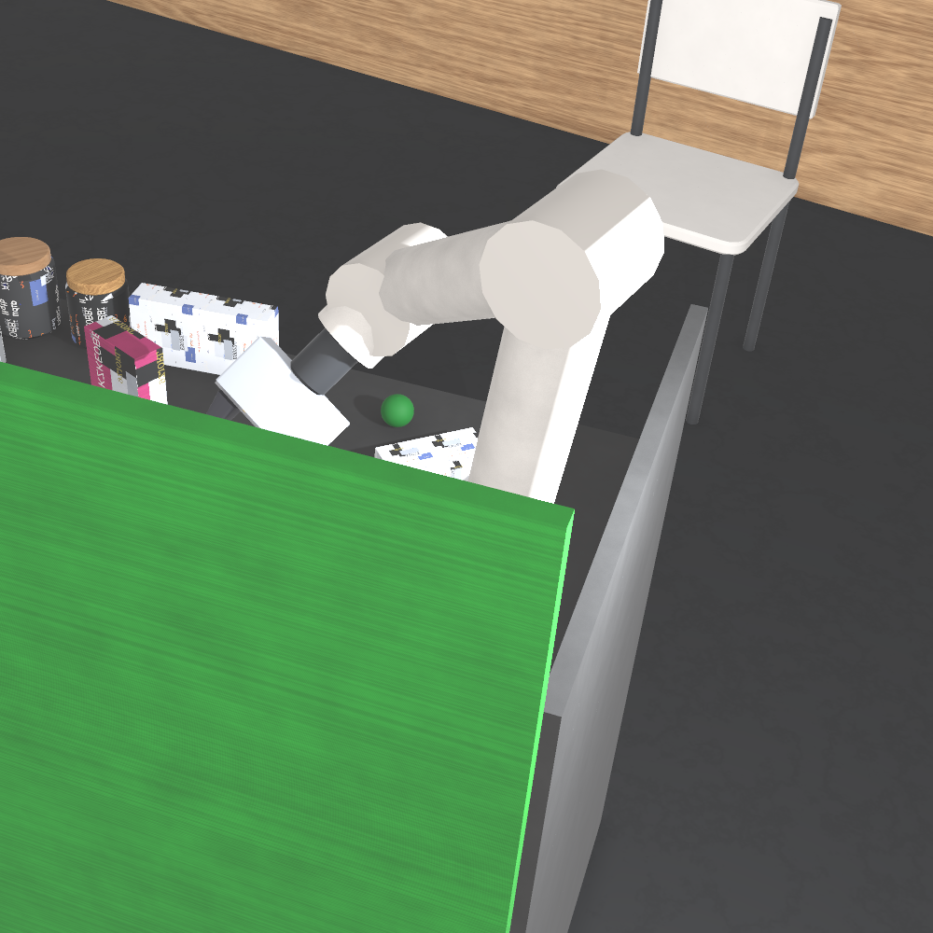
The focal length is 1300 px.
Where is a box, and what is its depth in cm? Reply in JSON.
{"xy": [200, 326], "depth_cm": 161.0}
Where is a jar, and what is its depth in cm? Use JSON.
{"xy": [95, 295], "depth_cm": 162.2}
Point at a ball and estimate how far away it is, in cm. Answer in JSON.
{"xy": [396, 410], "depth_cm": 155.8}
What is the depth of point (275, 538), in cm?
88.1
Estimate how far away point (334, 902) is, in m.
1.11
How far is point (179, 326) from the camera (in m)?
1.62
